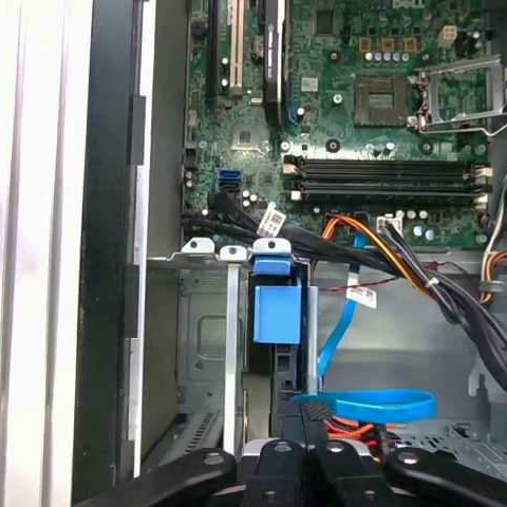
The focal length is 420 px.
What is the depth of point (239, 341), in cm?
19.6
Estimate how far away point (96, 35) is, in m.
0.184
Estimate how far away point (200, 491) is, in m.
0.098
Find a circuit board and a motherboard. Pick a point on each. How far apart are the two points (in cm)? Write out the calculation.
Circuit board: pixel (355, 48), depth: about 34.2 cm
Motherboard: pixel (305, 97), depth: about 34.2 cm
Offset in the image plane: about 5.8 cm
Depth offset = 34.2 - 34.2 = 0.0 cm
Distance = sqrt(offset in the image plane^2 + depth offset^2) = sqrt(5.8^2 + 0.0^2) = 5.8 cm
